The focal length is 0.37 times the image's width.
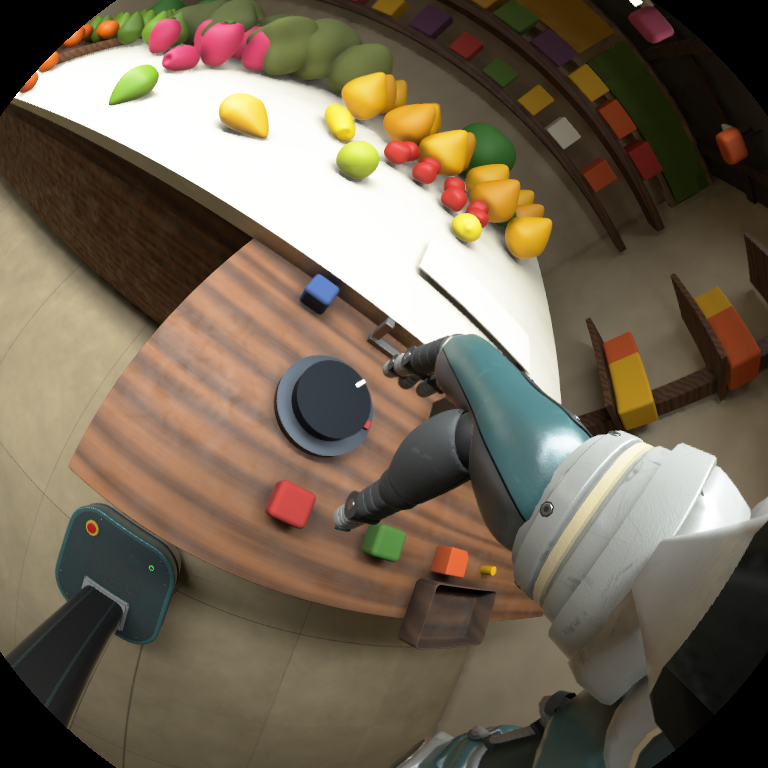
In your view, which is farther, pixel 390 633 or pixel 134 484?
pixel 390 633

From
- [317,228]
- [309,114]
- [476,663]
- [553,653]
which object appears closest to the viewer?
[317,228]

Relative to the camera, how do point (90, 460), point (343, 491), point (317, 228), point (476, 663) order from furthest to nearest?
point (476, 663), point (317, 228), point (343, 491), point (90, 460)

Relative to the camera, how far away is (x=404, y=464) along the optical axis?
10.8cm

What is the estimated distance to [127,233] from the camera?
1.762ft

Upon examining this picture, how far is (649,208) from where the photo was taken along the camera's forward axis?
1.351 metres

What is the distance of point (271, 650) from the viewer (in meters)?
0.727

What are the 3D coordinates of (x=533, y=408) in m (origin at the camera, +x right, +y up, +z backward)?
(0.046, -0.008, -0.079)

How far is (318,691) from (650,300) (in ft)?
10.721

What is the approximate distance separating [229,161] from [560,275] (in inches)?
130.02

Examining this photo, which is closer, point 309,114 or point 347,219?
point 347,219

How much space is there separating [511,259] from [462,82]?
229.9cm

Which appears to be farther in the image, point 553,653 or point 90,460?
point 553,653

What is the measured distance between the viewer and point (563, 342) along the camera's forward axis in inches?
84.86

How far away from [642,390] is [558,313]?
1.612 metres

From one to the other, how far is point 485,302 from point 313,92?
4.257 ft

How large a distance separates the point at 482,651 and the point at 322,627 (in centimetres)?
111.6

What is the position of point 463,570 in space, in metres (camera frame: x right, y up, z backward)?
(0.137, -0.322, -0.400)

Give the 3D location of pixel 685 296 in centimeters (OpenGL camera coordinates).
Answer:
(166.2, 48.2, -85.4)

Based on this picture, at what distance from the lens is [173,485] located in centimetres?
25.6

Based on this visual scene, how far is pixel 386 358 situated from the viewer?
51.4 cm

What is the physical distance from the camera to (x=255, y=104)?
39.3 cm

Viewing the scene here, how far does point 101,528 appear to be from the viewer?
17.45 inches
